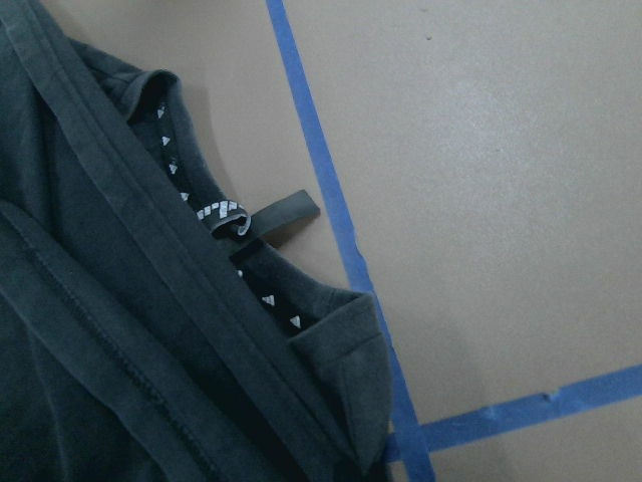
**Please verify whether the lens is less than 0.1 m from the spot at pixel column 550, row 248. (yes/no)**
No.

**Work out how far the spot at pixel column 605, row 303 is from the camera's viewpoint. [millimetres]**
It's roughly 177 mm from the lens.

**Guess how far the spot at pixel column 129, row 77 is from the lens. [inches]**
Its depth is about 10.8 in.

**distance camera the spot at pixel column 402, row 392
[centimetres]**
Estimated at 18.2 cm.

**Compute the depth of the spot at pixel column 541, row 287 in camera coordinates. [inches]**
7.3 in, roughly.

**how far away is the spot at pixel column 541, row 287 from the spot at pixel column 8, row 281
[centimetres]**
roughly 23.6 cm

